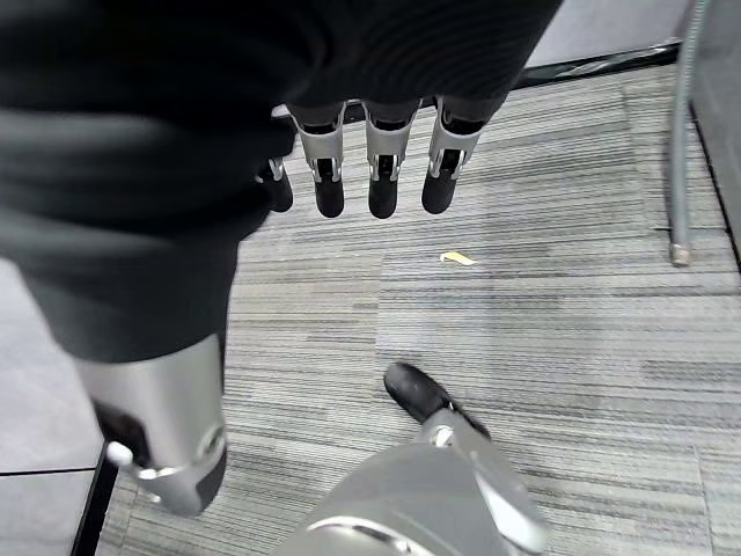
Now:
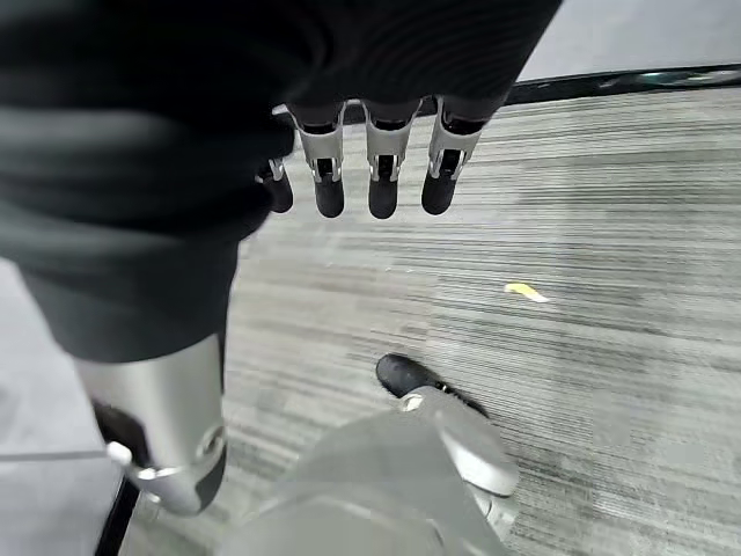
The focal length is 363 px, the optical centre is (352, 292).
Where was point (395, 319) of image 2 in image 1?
[348, 298]
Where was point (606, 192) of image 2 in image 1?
[512, 169]
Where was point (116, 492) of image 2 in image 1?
[85, 506]
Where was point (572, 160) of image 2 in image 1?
[487, 146]
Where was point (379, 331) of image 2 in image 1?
[335, 312]
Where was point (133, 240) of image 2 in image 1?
on the gripper
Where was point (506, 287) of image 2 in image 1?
[441, 257]
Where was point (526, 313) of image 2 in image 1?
[459, 276]
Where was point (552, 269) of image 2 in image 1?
[477, 236]
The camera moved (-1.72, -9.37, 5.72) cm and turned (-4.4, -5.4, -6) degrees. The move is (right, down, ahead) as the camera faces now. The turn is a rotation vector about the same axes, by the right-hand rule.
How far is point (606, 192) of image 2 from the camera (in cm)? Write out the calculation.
In image 1: (512, 169)
Lens distortion: small
Without the rotation = (512, 169) rotated by (4.4, 5.4, 6) degrees = (575, 151)
Parallax in y = 151 - 192 = -41 px
Pixels from centre = 151 - 292 = -141 px
Depth = (focal length * move down - pixels from centre * move ahead) / parallax = (363 * (-9.37) - (-141) * 5.72) / (-41) = (-3401.31 - (-806.52)) / (-41) = -2594.79 / (-41) = 63.3 cm
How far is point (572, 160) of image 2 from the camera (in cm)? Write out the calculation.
In image 1: (487, 146)
Lens distortion: small
Without the rotation = (487, 146) rotated by (4.4, 5.4, 6) degrees = (550, 123)
Parallax in y = 123 - 160 = -37 px
Pixels from centre = 123 - 292 = -169 px
Depth = (focal length * move down - pixels from centre * move ahead) / parallax = (363 * (-9.37) - (-169) * 5.72) / (-37) = (-3401.31 - (-966.68)) / (-37) = -2434.63 / (-37) = 65.8 cm
